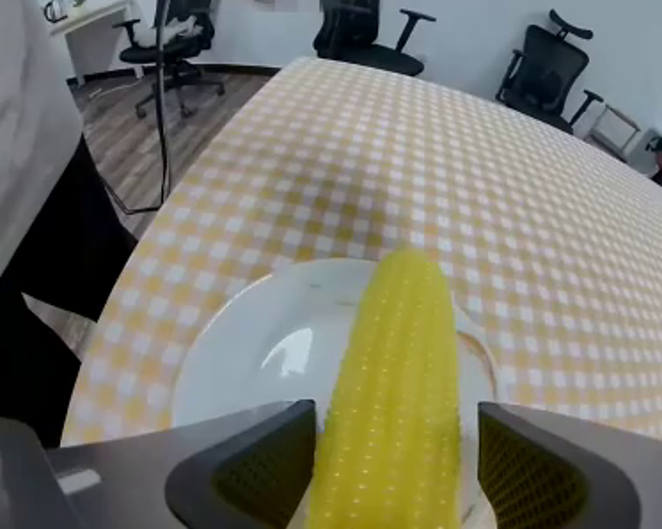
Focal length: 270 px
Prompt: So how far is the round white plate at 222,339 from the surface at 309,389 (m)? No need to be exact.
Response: about 0.05m

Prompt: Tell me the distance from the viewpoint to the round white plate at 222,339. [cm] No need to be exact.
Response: about 13cm

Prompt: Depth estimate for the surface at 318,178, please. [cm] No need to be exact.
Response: about 21cm

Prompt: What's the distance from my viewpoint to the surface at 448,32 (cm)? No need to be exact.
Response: about 143cm

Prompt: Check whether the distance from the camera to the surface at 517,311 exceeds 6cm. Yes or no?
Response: yes

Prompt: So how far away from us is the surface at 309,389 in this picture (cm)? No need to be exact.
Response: about 13cm

